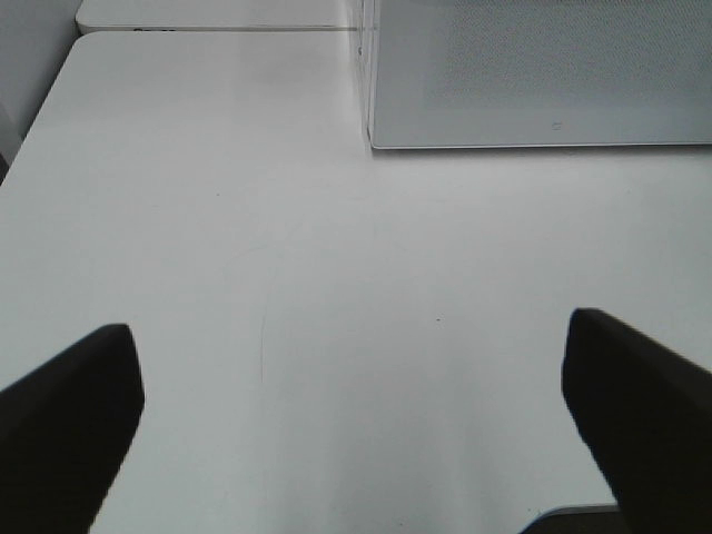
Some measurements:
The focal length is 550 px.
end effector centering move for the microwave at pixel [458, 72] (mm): 91 to the right and 42 up
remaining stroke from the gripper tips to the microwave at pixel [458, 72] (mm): 367
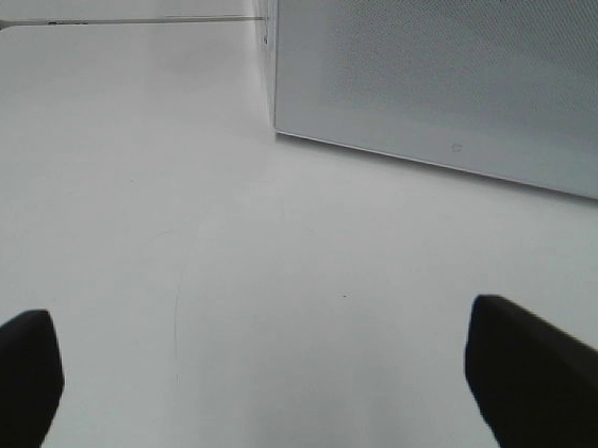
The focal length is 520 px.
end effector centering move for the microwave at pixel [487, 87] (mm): 181 to the right and 31 up
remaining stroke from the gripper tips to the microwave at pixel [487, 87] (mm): 327
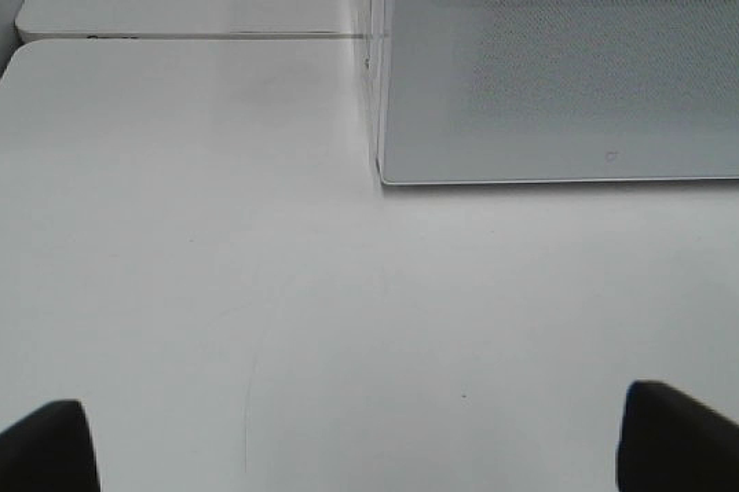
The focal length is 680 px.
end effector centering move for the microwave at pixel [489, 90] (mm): 91 to the right and 42 up
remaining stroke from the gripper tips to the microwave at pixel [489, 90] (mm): 366
